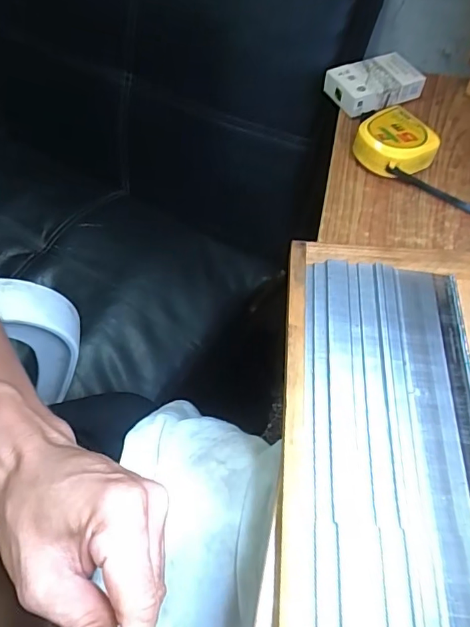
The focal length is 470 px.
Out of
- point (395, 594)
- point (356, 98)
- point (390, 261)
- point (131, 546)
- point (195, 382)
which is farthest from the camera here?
point (195, 382)

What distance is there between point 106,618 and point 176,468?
215 mm

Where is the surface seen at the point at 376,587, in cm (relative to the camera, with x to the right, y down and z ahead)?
(7.7, 14.9, 25.6)

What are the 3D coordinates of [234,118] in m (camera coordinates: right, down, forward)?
(-0.001, -0.317, 0.765)

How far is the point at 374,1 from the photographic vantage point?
628 millimetres

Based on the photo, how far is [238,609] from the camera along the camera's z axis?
0.378 meters

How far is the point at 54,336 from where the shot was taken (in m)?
0.533

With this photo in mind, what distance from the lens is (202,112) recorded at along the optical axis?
0.792 m

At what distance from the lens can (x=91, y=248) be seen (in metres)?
0.854

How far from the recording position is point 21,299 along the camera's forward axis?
1.630 ft

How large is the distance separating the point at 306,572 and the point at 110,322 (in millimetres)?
584

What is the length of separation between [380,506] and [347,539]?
0.028 meters

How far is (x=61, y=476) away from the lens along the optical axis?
0.794 ft

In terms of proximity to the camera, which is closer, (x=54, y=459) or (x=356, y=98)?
(x=54, y=459)

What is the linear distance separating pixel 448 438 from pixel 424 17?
0.612 m

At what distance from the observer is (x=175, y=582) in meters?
0.398

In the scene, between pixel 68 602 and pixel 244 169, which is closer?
pixel 68 602

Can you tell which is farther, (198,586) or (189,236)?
(189,236)

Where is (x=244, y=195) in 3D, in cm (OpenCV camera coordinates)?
(1.7, -22.6, 90.2)

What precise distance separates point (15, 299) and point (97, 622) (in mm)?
353

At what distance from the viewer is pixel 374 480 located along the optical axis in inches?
11.20

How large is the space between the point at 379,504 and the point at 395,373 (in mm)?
88

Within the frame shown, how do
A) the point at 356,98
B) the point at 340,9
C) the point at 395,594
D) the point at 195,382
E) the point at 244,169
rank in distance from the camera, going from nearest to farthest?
the point at 395,594
the point at 356,98
the point at 340,9
the point at 195,382
the point at 244,169
